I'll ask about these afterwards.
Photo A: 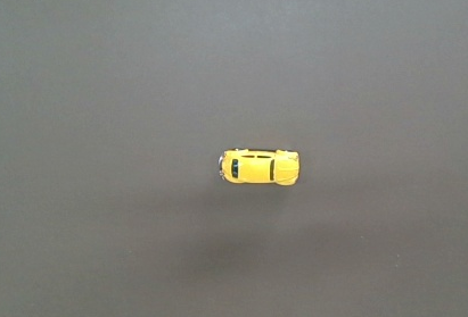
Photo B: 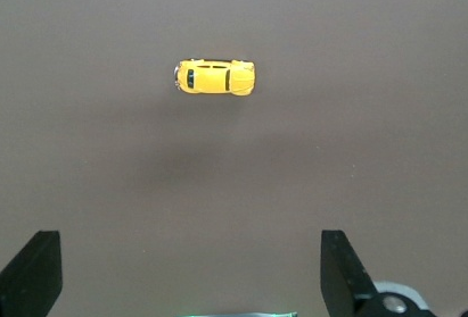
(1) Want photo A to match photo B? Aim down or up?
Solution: Down.
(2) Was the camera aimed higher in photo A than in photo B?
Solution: Yes.
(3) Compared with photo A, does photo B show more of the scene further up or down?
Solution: Down.
